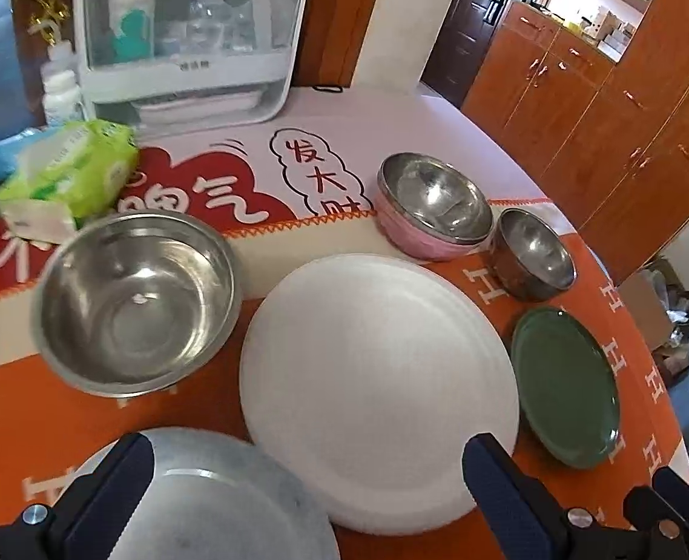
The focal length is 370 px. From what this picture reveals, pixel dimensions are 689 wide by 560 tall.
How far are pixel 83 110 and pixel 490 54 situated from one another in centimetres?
216.4

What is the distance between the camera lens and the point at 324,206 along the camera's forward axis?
0.391 meters

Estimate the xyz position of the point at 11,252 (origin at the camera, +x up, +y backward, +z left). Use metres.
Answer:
(0.042, -0.255, 0.319)

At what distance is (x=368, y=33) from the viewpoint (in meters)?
0.543

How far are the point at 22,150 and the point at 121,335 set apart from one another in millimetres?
191

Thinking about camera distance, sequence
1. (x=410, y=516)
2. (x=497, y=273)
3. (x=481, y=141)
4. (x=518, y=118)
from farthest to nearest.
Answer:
(x=518, y=118) → (x=481, y=141) → (x=497, y=273) → (x=410, y=516)

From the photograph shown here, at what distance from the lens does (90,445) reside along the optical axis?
19.0cm

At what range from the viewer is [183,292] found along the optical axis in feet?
0.903

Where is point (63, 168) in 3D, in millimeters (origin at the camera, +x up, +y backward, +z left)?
(111, -252, 242)

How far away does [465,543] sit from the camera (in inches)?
8.61

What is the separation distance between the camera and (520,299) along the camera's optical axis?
378 mm

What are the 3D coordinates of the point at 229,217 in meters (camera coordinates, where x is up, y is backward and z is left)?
(0.063, -0.347, 0.109)

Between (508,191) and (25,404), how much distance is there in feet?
2.100

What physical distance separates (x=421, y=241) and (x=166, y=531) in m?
0.302

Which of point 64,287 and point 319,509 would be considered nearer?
point 319,509

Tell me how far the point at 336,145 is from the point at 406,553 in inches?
17.90

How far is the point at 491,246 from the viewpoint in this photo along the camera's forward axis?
38.0 cm

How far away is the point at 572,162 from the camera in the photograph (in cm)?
156.9

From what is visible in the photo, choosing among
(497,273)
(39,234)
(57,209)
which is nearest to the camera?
(57,209)

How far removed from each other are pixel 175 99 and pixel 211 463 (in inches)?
15.06

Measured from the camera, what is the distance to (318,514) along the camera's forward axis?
0.186 m

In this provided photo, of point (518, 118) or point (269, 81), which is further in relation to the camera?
point (518, 118)

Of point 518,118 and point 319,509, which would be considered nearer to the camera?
point 319,509
